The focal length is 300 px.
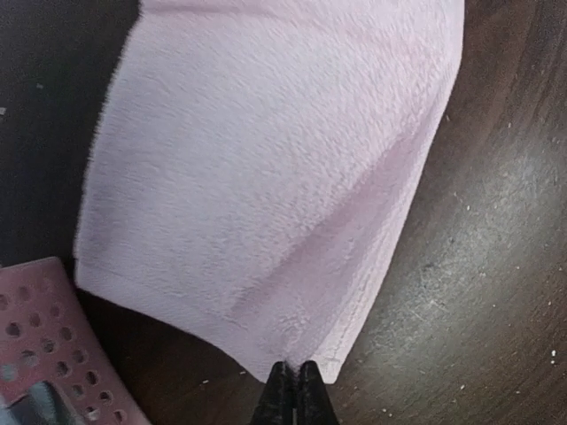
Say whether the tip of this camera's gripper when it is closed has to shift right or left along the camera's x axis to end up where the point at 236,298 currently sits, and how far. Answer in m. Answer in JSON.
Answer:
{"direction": "left", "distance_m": 0.026}

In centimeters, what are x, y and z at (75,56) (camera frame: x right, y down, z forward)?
(-13.0, -10.0, 12.9)

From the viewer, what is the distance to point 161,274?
13.4 centimetres

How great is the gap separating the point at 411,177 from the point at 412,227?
22 mm

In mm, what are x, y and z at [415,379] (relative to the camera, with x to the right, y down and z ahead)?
(64, 81, 130)

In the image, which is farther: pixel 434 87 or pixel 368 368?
pixel 368 368

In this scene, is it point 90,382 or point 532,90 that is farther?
point 90,382

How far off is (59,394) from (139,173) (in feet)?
0.40

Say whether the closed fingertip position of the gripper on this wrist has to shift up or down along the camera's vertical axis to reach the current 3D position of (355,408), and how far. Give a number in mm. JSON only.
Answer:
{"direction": "down", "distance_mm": 47}

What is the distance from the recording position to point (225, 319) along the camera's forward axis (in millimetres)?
134

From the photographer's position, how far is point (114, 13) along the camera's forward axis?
0.403 feet

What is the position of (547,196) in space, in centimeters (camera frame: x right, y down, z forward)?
(12.8, -1.3, 11.0)

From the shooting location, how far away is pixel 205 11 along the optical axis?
0.11m

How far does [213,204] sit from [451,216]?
0.10m

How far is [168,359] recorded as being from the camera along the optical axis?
14.5cm

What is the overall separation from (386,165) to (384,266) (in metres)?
0.04

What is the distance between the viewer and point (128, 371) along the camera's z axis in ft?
0.49

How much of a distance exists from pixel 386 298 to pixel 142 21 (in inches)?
7.33

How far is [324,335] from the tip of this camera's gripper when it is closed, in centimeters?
3.7

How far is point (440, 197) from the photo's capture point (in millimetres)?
118

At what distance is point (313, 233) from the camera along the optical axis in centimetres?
12.4

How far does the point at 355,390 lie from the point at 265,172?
4.60 inches

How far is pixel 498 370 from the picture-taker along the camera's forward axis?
12.4cm

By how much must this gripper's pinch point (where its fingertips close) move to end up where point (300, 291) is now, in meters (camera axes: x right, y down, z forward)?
(0.003, -0.022, 0.034)
